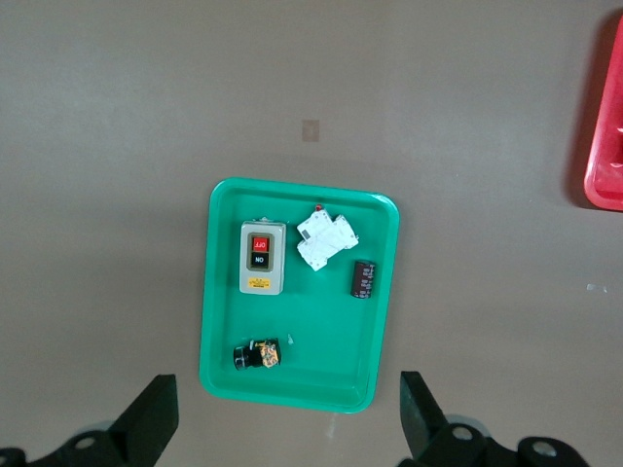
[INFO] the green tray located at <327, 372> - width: 26.3cm
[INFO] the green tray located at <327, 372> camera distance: 58.6cm
